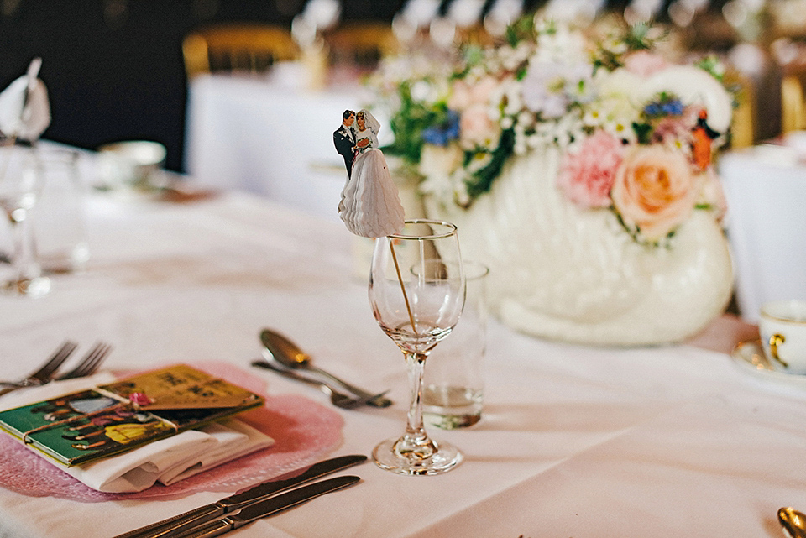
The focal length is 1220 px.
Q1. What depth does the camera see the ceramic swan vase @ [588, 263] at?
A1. Its depth is about 0.991 m.

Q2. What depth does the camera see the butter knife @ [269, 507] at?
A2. Its depth is about 0.755 m.

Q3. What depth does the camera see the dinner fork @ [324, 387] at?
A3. Its depth is about 0.924 m.

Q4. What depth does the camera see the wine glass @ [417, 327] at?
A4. Its depth is about 0.789 m.

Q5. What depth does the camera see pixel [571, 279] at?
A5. Its depth is about 1.001 m.

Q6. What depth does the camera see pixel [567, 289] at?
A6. Its depth is about 1.003 m.

